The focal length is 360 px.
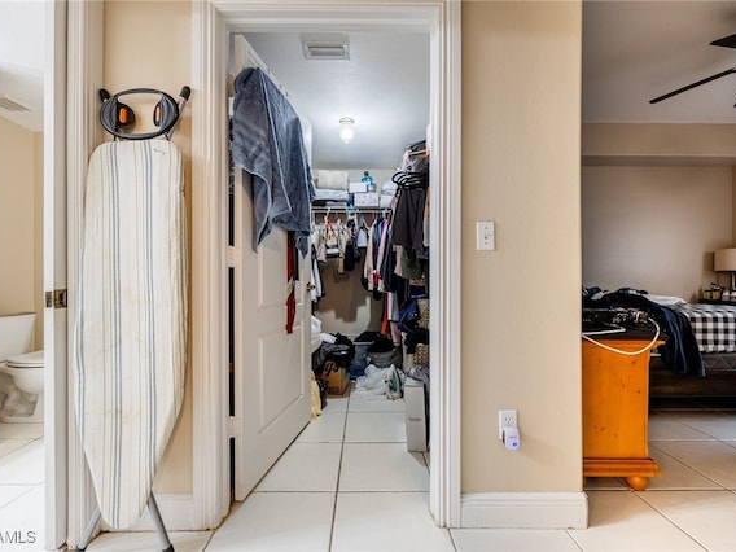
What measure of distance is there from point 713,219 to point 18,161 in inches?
275

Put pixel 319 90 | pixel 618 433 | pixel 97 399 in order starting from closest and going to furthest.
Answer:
pixel 97 399, pixel 618 433, pixel 319 90

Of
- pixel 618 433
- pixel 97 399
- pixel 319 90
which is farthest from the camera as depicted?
pixel 319 90

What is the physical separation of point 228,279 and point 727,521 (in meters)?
2.29

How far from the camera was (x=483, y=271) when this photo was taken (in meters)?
1.47

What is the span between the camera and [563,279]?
4.86ft

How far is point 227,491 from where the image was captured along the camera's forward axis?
5.03 ft

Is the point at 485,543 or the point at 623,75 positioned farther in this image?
the point at 623,75

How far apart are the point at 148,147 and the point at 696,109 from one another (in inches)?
177

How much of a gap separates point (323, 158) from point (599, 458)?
3.71 m

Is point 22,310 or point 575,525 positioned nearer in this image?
point 575,525

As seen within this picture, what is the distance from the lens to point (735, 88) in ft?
9.85

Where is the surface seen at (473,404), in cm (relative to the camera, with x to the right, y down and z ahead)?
(42, 52, 147)

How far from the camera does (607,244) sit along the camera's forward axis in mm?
4214

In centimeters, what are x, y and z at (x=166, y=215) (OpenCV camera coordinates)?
(-75, -23, 134)

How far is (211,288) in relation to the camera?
144cm

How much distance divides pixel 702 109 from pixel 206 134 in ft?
14.2

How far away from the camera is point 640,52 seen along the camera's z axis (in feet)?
8.18

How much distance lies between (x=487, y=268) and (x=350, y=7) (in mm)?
1173

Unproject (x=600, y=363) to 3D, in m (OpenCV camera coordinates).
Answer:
(1.04, 0.39, 1.66)

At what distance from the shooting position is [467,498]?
4.78ft

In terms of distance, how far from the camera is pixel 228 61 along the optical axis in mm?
1590
